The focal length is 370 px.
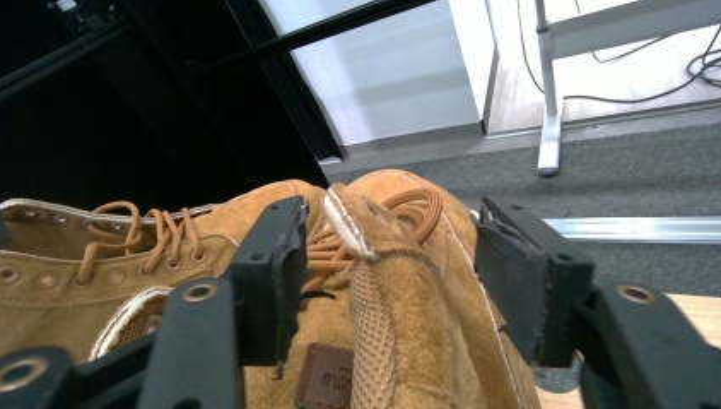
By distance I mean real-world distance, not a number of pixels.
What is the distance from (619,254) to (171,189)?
1441mm

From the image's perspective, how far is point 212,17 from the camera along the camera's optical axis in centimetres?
115.5

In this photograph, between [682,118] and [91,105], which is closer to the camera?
[91,105]

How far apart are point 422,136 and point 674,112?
945 millimetres

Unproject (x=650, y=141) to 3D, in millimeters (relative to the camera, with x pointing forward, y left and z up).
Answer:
(1273, -999, 218)

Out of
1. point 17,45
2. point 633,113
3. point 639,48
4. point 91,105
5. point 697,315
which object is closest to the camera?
point 697,315

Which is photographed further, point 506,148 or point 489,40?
point 489,40

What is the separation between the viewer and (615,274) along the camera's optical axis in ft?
3.27

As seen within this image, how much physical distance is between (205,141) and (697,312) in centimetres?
138.9

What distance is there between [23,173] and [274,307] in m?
1.27

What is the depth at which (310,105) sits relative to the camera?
5.985 ft

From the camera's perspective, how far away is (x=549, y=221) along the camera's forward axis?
1203 mm

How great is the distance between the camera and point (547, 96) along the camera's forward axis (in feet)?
4.86

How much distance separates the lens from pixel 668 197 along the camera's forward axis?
110.0 centimetres

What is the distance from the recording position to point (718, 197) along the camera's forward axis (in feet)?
3.41

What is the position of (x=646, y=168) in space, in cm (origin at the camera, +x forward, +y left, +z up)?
(120.1, -93.1, 11.7)

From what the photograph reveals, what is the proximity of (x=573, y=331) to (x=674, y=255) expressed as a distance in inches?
46.80

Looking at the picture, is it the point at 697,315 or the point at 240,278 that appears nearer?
the point at 240,278

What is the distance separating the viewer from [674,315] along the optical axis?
0.204 ft

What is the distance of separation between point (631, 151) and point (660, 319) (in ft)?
4.97

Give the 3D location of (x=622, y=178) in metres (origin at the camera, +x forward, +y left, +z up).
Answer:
(1.209, -0.858, 0.084)

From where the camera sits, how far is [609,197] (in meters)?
1.18

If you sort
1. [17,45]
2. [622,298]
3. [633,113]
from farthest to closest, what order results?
[633,113] → [17,45] → [622,298]
